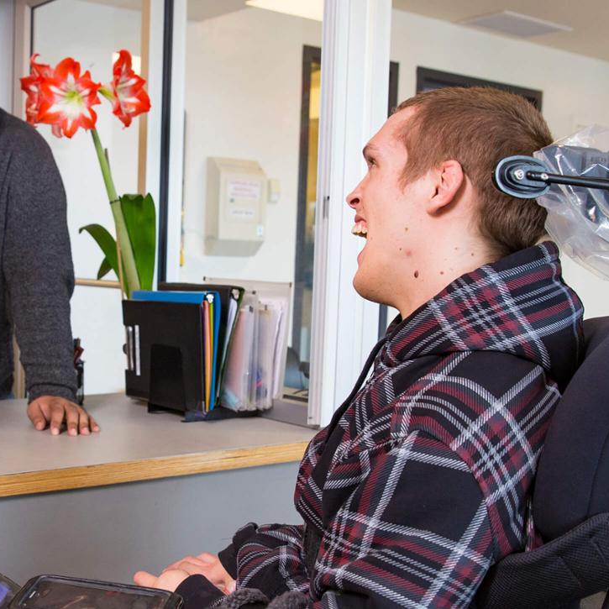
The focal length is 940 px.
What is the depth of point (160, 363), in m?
2.074
